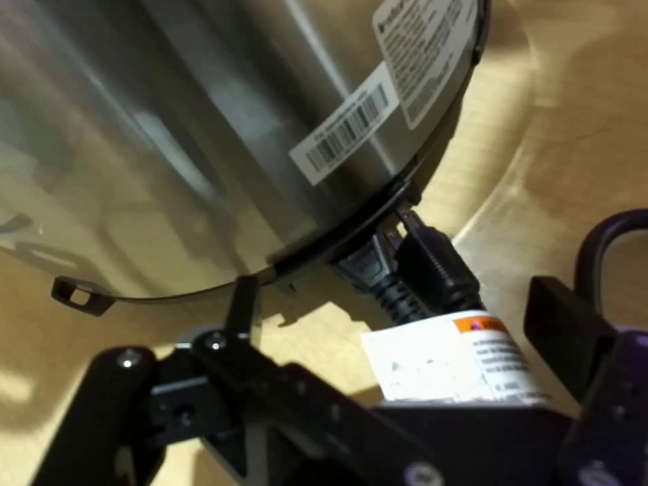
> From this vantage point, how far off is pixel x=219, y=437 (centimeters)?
approximately 11.4 cm
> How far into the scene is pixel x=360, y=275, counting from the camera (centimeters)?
approximately 19.3 cm
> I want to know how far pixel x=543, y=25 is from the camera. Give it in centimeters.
approximately 25.5 cm
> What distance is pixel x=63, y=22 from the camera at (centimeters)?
approximately 9.7 cm
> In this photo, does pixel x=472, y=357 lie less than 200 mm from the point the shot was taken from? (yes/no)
yes
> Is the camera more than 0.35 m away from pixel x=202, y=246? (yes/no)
no
